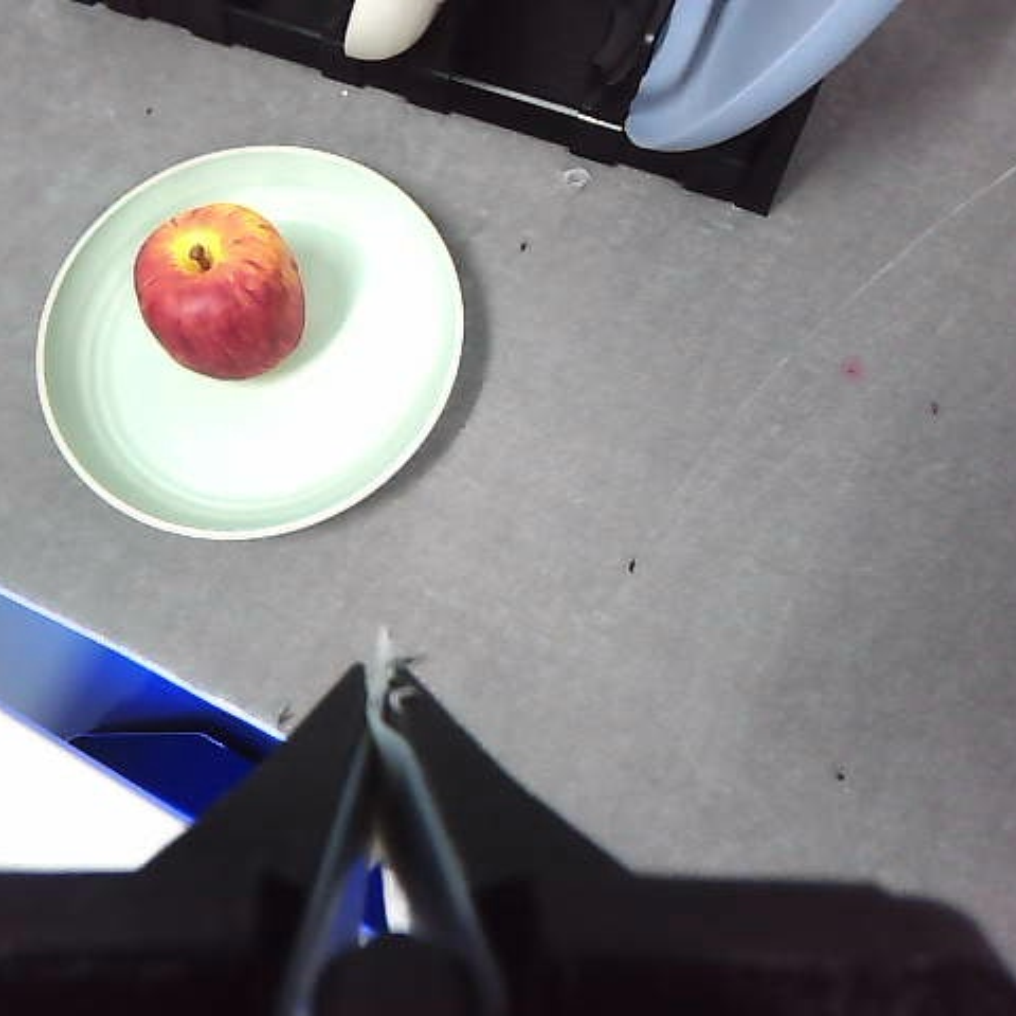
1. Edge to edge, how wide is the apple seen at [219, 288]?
70 mm
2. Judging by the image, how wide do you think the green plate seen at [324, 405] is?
201 mm
